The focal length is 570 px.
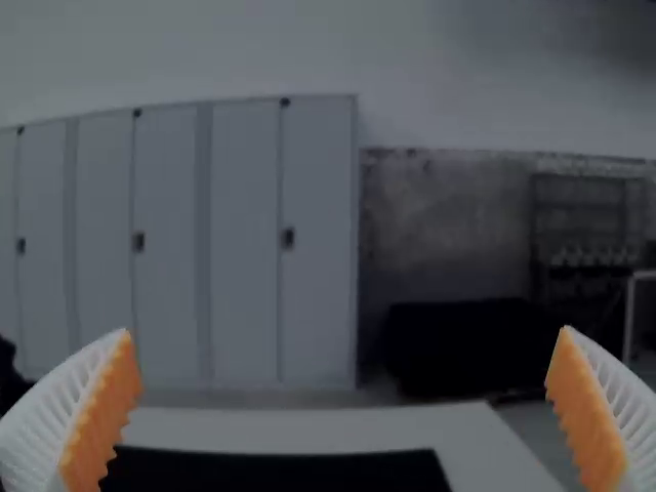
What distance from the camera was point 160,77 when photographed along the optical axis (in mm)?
3694

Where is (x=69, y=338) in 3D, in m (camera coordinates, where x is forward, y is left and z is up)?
(3.590, 1.897, -0.586)

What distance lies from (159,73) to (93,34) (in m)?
0.692

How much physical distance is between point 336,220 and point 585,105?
2.208m

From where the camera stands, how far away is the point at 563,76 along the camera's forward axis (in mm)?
3856

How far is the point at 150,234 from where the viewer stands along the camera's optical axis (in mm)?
3528

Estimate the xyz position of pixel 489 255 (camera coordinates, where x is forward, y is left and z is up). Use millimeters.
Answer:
(4061, -1133, 6)

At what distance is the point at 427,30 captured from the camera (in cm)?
377.3

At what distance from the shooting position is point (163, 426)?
1073 millimetres

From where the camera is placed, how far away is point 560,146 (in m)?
3.922

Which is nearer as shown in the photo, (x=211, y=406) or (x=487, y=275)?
(x=211, y=406)

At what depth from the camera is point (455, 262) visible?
13.377ft

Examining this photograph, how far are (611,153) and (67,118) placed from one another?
4.105 m

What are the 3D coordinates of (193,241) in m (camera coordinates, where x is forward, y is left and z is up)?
(3.535, 0.907, 0.097)

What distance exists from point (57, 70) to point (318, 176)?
2.234 m

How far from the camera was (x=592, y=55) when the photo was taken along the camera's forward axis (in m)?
3.834

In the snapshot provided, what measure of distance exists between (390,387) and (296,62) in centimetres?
230.8

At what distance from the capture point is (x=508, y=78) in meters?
3.849

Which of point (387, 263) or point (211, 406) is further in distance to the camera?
point (387, 263)

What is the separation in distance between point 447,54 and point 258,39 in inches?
53.37
